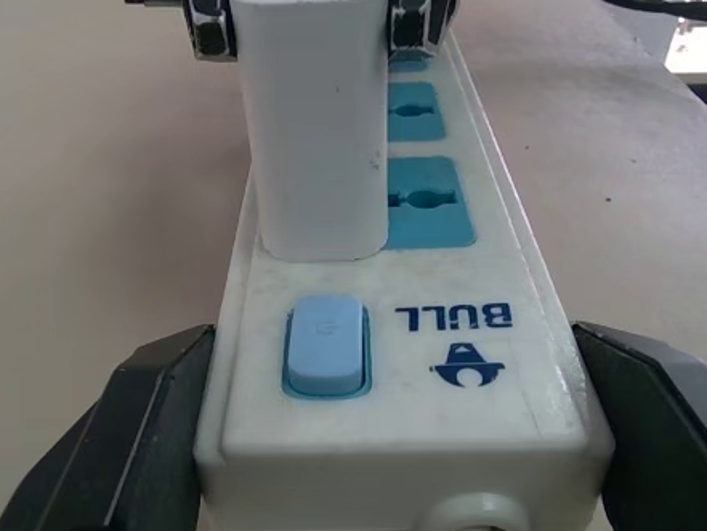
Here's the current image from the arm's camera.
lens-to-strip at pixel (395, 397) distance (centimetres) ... 9.0
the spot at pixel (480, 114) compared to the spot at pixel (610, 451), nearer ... spot at pixel (610, 451)
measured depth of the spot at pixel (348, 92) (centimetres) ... 9.3
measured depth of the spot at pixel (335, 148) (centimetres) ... 10.0
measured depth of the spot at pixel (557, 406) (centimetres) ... 8.7
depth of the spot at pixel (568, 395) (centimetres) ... 8.8
